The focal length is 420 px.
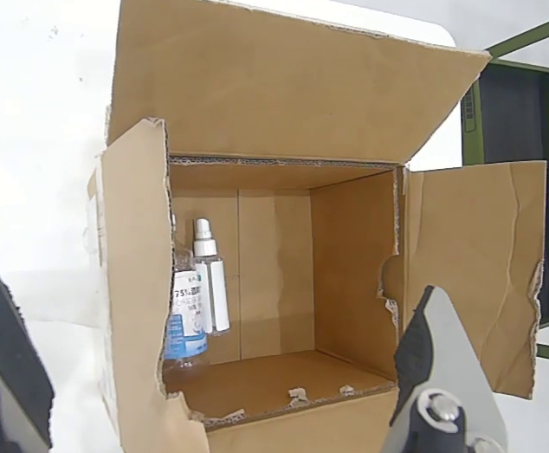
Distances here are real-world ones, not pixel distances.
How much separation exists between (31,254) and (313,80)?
1.080 ft

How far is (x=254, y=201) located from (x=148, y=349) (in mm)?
341

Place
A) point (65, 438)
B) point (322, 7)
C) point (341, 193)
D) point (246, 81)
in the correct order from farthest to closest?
point (322, 7), point (341, 193), point (65, 438), point (246, 81)

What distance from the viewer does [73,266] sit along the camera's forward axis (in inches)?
17.00

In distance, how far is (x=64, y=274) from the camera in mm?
426

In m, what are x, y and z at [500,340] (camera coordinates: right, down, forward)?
(0.222, 0.113, 0.426)

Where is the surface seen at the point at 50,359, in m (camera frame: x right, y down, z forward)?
(-0.245, 0.146, 0.413)

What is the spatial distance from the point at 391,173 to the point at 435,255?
96mm

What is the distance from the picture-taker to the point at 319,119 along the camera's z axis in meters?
0.360

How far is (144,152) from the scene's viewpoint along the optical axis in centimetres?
22.9

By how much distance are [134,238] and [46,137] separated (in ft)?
0.877

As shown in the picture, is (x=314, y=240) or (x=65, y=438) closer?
(x=65, y=438)

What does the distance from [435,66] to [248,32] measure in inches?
6.62

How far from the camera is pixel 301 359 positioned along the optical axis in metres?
0.529

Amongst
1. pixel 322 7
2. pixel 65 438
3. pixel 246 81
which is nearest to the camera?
pixel 246 81

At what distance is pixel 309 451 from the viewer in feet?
1.194

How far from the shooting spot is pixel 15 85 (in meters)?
0.412

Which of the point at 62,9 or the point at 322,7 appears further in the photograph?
the point at 322,7

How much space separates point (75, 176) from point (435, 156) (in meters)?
0.552

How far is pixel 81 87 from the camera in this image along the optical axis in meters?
0.448

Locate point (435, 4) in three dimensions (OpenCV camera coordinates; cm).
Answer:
(57.7, -79.6, 163.7)

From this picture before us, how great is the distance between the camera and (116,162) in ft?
0.867

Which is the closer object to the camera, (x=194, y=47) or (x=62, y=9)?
(x=194, y=47)
